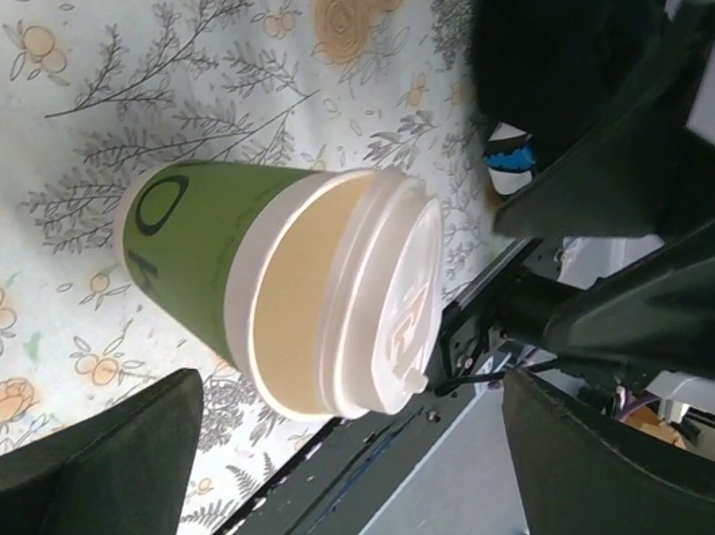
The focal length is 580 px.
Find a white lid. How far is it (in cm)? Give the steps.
Position in the image: (383, 304)
Edge pixels: (367, 410), (400, 173)
Apparent size = sqrt((400 - 367)^2 + (410 - 173)^2) = 239 px
Actual size: about 7.8 cm
Depth = focal length * actual size / apparent size = 580 * 7.8 / 239 = 18.9 cm
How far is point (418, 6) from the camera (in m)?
0.34
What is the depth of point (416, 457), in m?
0.51
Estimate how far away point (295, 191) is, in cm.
17.8
